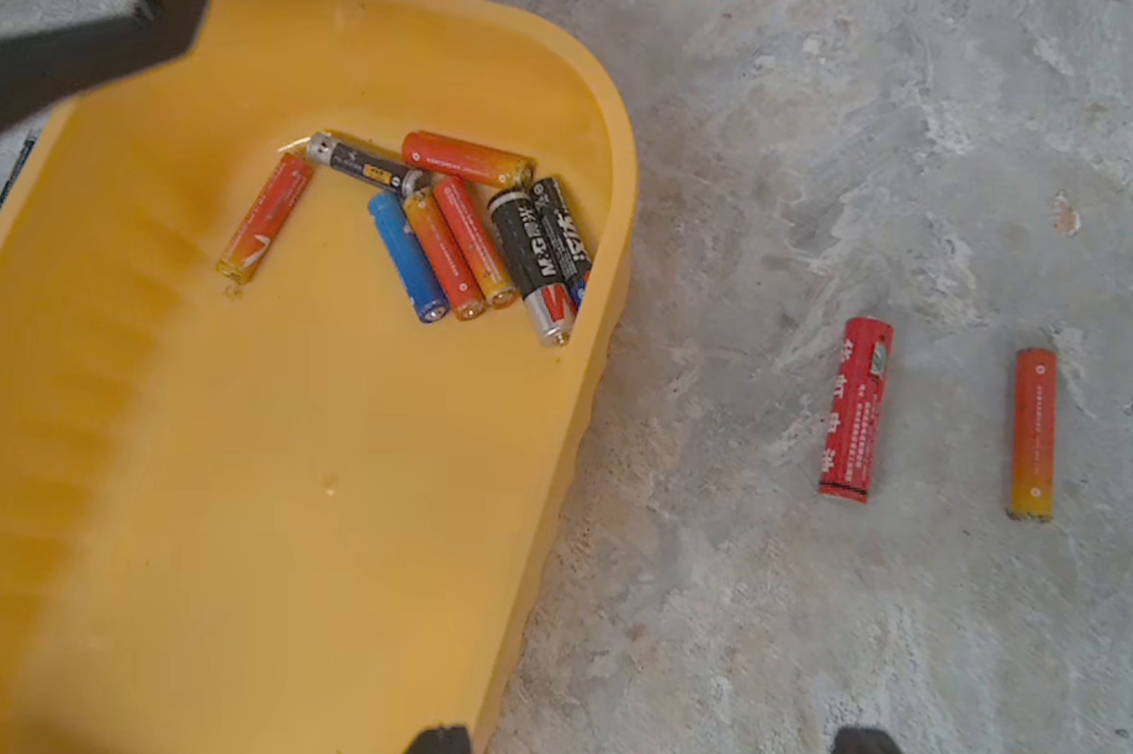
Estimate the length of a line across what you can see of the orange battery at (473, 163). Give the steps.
True span: about 4.5 cm
Opposite edges: (403, 146), (530, 177)
Span in the image = sqrt((530 - 403)^2 + (177 - 146)^2) = 131 px
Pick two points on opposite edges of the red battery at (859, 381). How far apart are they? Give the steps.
True span: about 4.7 cm
Opposite edges: (842, 497), (869, 318)
Span in the image = sqrt((869 - 842)^2 + (497 - 318)^2) = 181 px
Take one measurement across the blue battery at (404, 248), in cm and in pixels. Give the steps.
True span: about 4.4 cm
Opposite edges: (378, 193), (437, 319)
Span in the image = sqrt((437 - 378)^2 + (319 - 193)^2) = 139 px
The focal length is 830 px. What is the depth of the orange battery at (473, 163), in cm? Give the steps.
Depth = focal length * true span / span in the image = 830 * 4.5 / 131 = 28.5 cm
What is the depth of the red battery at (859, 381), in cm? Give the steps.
Depth = focal length * true span / span in the image = 830 * 4.7 / 181 = 21.6 cm
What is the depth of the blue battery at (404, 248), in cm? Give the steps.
Depth = focal length * true span / span in the image = 830 * 4.4 / 139 = 26.3 cm
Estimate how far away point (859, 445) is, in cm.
22.7
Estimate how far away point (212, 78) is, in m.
0.26
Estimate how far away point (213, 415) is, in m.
0.27
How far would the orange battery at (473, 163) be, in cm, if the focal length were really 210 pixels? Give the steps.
Depth = focal length * true span / span in the image = 210 * 4.5 / 131 = 7.2 cm
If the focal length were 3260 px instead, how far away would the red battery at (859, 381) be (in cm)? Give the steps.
Depth = focal length * true span / span in the image = 3260 * 4.7 / 181 = 84.7 cm
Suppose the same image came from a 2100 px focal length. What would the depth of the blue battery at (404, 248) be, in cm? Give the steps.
Depth = focal length * true span / span in the image = 2100 * 4.4 / 139 = 66.5 cm
